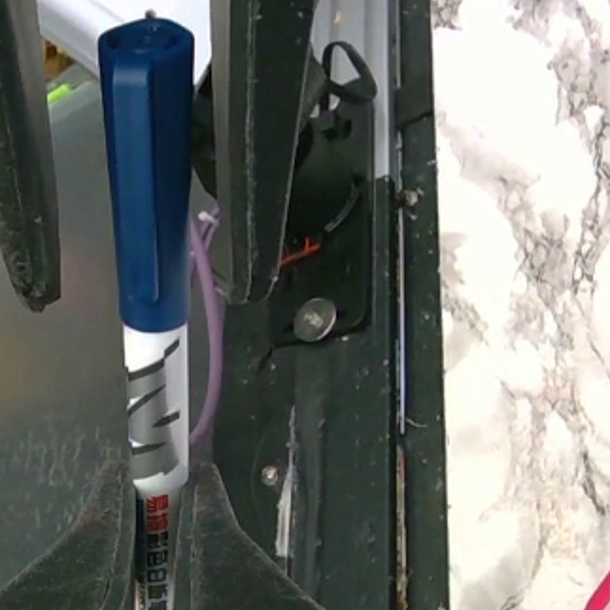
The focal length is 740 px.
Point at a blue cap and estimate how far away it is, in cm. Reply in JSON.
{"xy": [144, 53], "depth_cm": 8.9}
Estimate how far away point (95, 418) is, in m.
0.575
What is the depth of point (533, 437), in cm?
35.9
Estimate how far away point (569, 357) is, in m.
0.362
